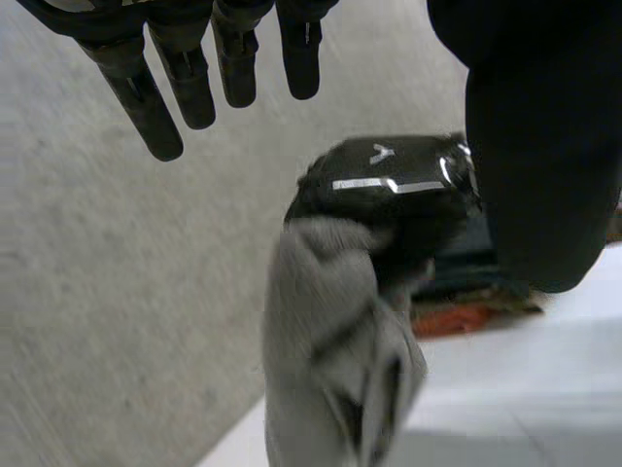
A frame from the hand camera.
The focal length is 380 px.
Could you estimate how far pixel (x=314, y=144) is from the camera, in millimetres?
1074 mm

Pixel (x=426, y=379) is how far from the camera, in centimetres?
51.6 cm

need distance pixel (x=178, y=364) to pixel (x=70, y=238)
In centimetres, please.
26.8 cm

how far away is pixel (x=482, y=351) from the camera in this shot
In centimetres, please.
51.4 cm

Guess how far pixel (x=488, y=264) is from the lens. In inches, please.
20.7 in

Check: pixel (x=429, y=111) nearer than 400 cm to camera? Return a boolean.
true

